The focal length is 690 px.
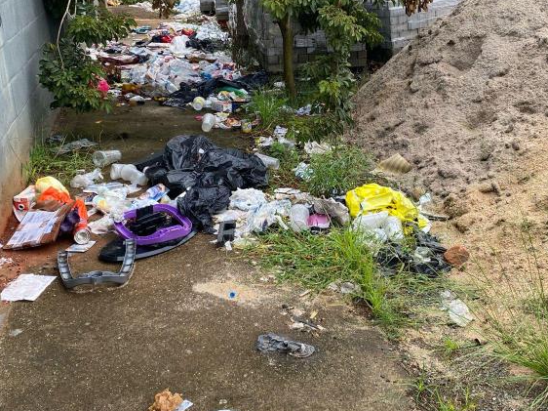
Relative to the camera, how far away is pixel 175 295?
4351mm

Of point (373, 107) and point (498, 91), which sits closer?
point (498, 91)

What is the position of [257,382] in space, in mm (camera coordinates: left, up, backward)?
(79, -888, -3506)

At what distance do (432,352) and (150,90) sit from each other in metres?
6.64

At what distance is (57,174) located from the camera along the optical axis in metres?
6.32

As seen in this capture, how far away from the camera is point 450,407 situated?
3103 mm

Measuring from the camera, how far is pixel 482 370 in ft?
11.4

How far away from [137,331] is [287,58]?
195 inches

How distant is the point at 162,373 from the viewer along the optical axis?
3.60 metres

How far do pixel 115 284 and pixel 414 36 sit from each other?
530 centimetres

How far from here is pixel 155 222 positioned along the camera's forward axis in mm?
5147

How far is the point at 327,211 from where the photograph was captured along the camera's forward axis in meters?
5.12

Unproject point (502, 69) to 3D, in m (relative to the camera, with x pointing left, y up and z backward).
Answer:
(-2.08, 1.23, -6.10)

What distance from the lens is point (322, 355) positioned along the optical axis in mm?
3705

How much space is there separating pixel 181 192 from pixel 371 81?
290cm

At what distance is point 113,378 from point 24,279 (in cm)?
133

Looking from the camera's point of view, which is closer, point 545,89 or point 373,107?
point 545,89

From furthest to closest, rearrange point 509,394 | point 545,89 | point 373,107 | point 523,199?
point 373,107
point 545,89
point 523,199
point 509,394

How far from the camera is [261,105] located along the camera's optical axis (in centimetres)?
759

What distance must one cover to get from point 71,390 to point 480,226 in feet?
9.51

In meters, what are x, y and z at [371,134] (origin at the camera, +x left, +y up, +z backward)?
(-0.96, 0.70, -6.72)

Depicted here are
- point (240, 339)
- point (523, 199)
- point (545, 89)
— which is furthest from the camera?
point (545, 89)

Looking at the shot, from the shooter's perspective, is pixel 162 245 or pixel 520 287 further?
pixel 162 245
